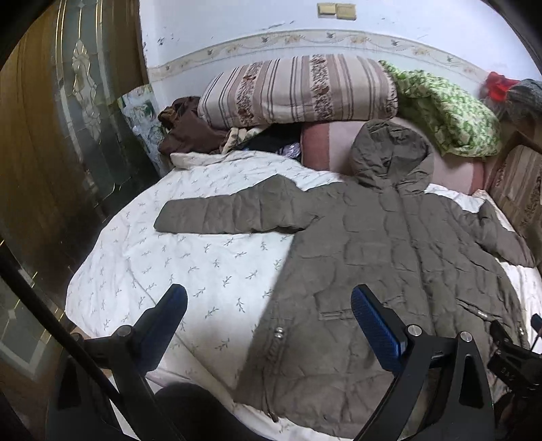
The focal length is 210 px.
Operator: Next: the bed at [169, 271] or the spot at pixel [349, 109], which is closer to the camera? Return JSON.
Robot: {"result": "bed at [169, 271]"}
Operator: How much distance separates the camera from the spot at pixel [293, 343]? [cm] Return JSON.
Robot: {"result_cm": 23.5}
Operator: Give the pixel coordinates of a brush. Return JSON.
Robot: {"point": null}
